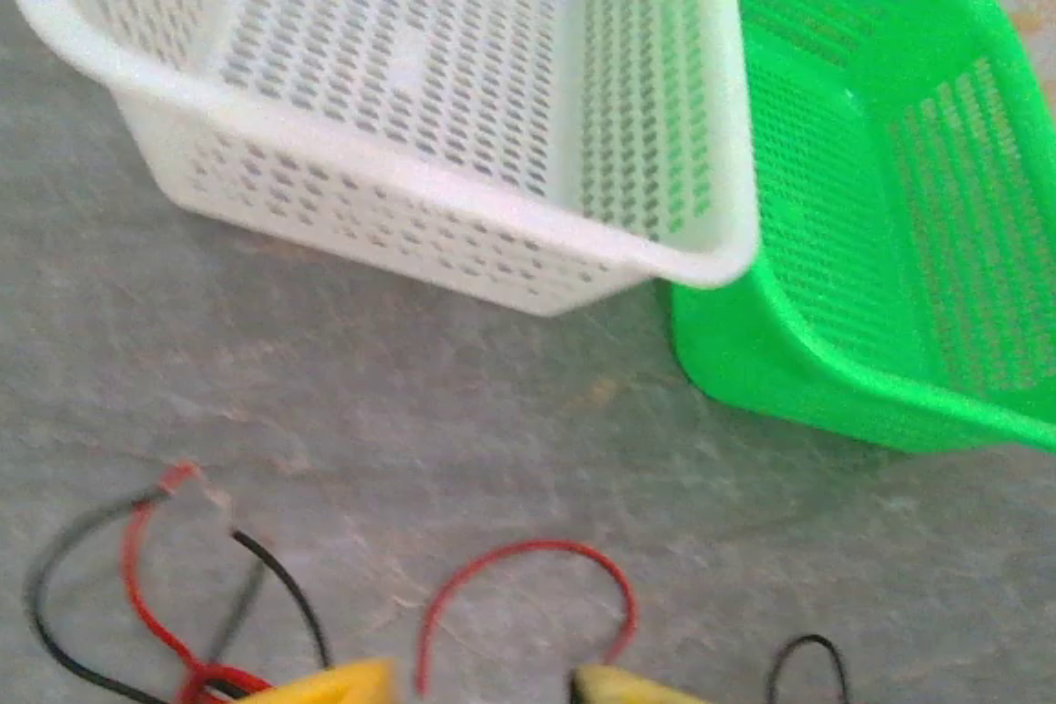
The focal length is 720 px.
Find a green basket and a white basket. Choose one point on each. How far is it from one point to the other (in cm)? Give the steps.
Green basket: pixel (896, 314), depth ≈ 47.4 cm
White basket: pixel (537, 155), depth ≈ 39.3 cm
Offset across the image ≈ 25.7 cm
Depth offset = 47.4 − 39.3 = 8.1 cm
Distance = √(offset across the image² + depth offset²) = √(25.7² + 8.1²) = 26.9 cm
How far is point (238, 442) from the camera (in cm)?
28.2
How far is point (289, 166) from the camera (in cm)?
24.4
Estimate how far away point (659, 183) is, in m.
0.327
